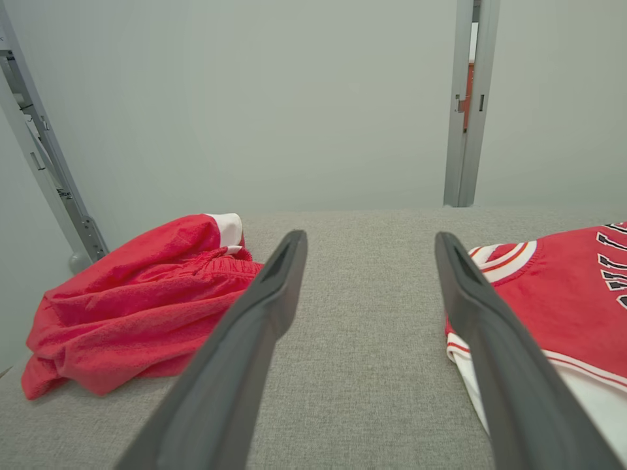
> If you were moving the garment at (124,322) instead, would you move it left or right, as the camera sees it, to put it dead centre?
right
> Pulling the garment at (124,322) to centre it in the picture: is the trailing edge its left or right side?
left
